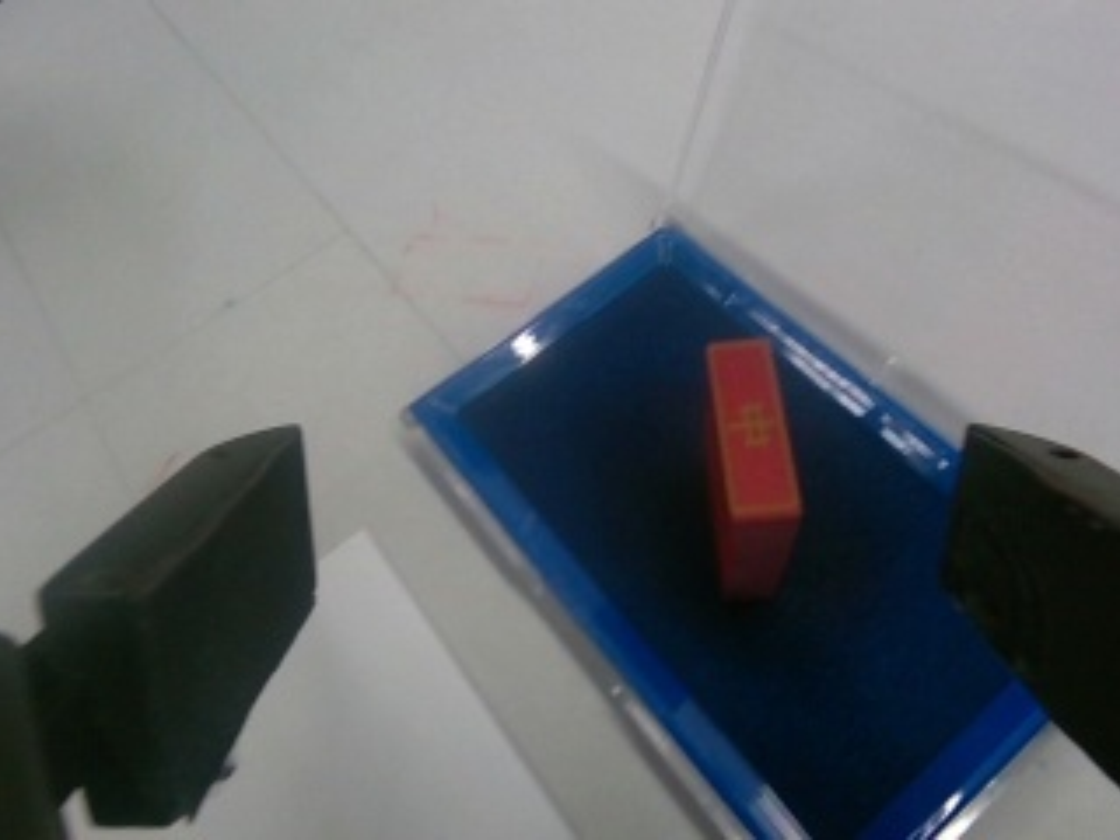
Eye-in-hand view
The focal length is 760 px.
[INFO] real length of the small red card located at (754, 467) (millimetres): 47
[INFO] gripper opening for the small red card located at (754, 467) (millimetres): 12
